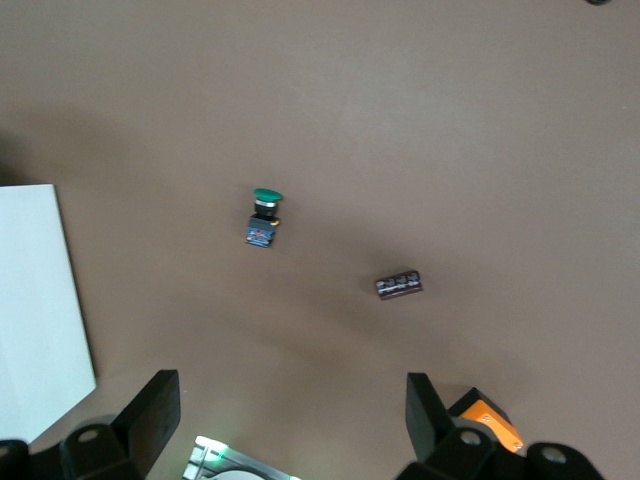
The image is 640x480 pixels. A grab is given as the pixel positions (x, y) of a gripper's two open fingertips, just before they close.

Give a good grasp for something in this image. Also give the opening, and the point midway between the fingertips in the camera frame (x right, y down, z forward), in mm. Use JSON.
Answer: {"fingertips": [[247, 213], [286, 221]], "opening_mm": 59, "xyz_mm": [-80, -35, 560]}

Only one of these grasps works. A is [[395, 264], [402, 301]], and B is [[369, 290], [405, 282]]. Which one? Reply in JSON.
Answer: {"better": "A", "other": "finger_hits_object"}

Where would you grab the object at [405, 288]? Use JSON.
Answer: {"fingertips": [[394, 268], [402, 298]]}

